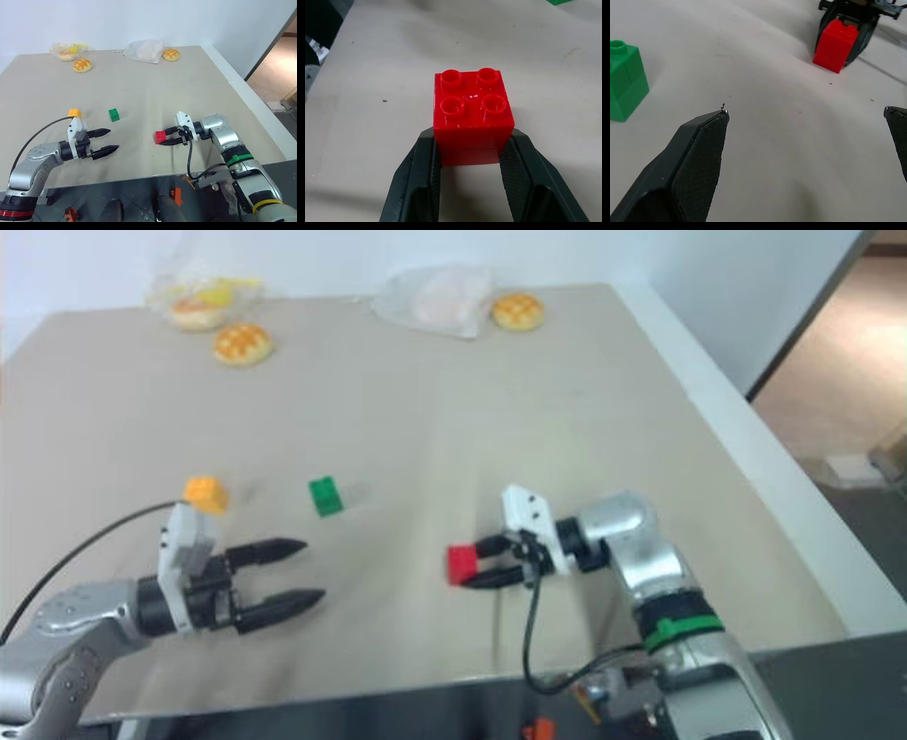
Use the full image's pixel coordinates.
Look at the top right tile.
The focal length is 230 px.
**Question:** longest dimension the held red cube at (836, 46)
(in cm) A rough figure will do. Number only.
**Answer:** 5

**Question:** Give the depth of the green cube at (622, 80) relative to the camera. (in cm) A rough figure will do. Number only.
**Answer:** 14

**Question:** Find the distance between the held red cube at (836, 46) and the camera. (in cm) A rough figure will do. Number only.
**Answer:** 23

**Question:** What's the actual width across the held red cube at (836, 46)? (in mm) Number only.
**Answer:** 34

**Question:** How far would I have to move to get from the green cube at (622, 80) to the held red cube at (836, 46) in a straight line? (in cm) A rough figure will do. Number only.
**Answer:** 18

